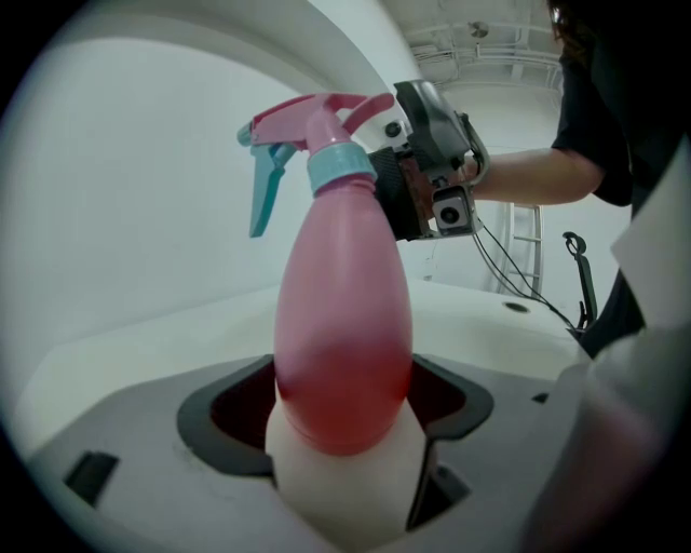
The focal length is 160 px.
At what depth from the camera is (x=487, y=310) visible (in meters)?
0.28

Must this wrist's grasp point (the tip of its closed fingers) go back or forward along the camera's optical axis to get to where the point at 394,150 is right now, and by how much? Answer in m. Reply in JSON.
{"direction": "forward", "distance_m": 0.029}

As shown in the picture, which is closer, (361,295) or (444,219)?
(361,295)

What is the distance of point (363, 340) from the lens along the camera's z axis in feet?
0.23

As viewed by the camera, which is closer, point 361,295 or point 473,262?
point 361,295

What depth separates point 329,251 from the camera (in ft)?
0.24

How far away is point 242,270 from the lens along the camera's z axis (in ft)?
1.05

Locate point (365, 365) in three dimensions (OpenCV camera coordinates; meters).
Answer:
(0.010, 0.042, 0.070)

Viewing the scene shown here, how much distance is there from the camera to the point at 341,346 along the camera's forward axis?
0.224 feet

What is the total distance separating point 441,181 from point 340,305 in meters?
0.16

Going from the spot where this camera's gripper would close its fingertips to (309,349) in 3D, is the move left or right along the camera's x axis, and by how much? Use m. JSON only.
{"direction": "left", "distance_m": 0.024}

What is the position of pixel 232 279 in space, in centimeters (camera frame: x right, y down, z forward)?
(-23.7, 0.7, 30.7)

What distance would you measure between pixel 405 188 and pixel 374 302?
0.13 m

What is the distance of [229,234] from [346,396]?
0.34m

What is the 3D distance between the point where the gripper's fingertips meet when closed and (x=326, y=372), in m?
0.04

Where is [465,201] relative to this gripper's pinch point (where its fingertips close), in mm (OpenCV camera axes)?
(106, -123, 14)

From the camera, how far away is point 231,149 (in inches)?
9.32

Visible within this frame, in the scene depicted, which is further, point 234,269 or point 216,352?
point 234,269

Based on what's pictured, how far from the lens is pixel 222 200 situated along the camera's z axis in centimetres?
25.6

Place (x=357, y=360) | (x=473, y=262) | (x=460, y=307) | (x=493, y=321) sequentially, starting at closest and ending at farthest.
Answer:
(x=357, y=360) → (x=493, y=321) → (x=460, y=307) → (x=473, y=262)

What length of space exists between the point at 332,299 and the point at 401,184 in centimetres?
14.1

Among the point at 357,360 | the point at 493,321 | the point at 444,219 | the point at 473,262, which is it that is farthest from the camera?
the point at 473,262

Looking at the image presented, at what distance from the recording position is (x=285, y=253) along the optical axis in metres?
0.41

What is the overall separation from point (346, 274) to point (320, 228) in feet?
0.09

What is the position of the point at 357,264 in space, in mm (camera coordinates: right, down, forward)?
(6, -5, 71)

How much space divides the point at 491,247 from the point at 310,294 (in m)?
2.26

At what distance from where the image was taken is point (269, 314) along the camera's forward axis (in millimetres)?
253
